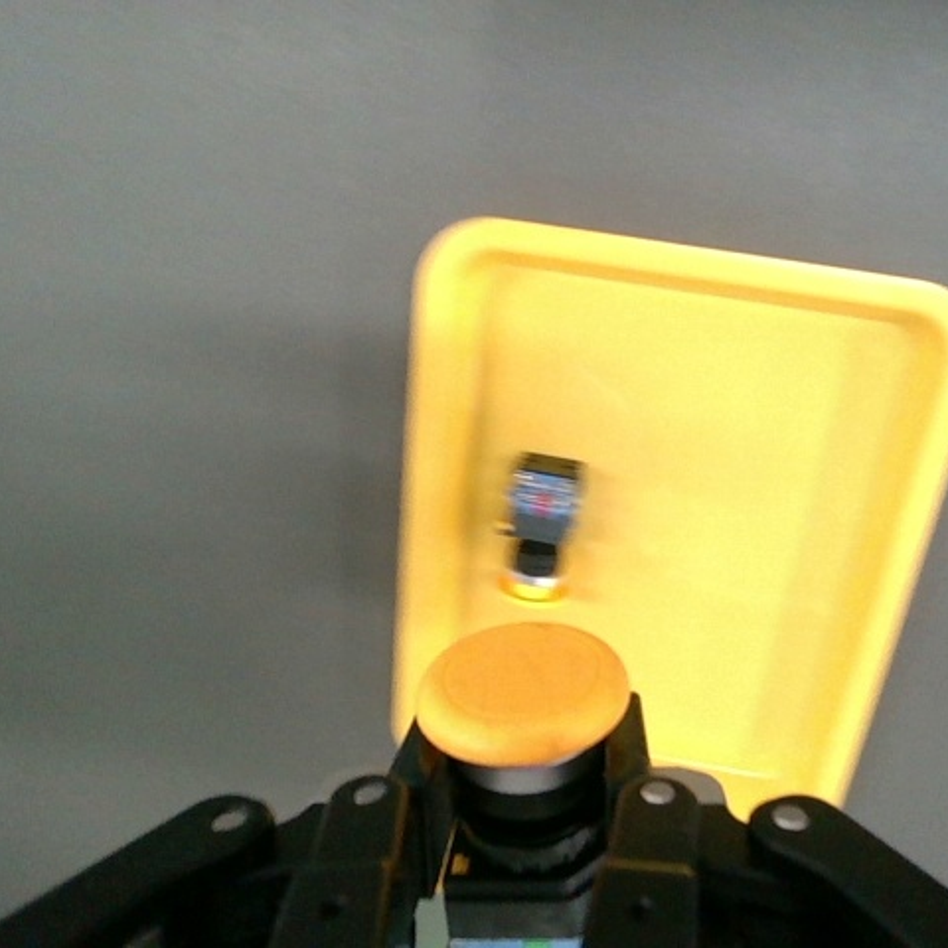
If this photo were flipped horizontally, which side would the yellow tray @ (765, 413) be on, right or left?
Left.
Would the right arm have the shorter reach to the yellow tray @ (765, 413), if arms stood at the photo's left and right edges?
Yes.
